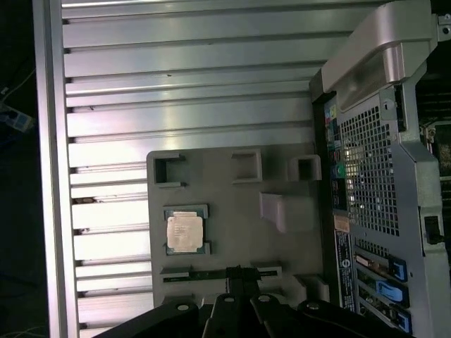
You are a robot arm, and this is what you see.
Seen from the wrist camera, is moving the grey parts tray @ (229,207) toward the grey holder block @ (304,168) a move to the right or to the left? Right
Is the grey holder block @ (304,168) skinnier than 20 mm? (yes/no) No
